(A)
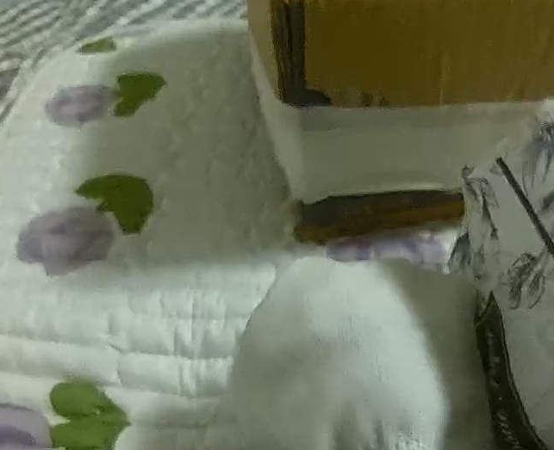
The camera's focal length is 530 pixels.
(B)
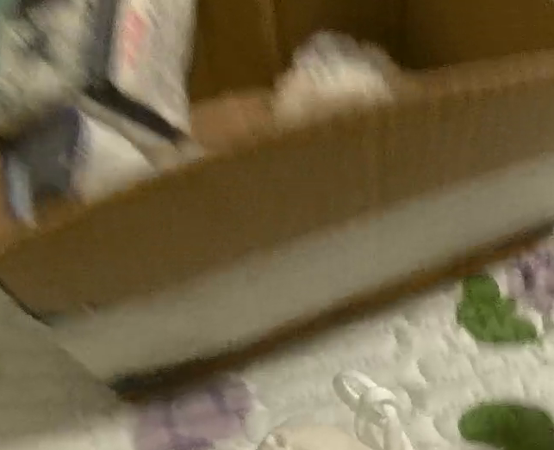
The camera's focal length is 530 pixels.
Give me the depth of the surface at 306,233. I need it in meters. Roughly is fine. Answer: It's roughly 0.16 m from the lens.
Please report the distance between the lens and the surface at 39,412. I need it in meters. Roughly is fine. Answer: It's 0.21 m away.
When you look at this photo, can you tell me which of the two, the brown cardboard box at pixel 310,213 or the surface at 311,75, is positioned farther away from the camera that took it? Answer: It's the surface at 311,75.
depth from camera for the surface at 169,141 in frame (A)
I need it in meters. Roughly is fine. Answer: It's roughly 0.27 m from the lens.
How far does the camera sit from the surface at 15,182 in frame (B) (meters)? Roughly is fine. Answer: That's 0.16 m.
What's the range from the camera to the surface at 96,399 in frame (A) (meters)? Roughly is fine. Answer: I'd say 0.17 m.
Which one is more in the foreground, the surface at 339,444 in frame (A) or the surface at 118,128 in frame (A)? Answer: The surface at 339,444 in frame (A), by the look of it.
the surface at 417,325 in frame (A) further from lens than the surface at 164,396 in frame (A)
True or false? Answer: False.
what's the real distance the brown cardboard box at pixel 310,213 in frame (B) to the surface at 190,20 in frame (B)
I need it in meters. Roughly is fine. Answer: Close to 0.12 m.
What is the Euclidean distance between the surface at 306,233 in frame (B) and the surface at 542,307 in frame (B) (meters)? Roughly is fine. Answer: They're about 0.12 m apart.
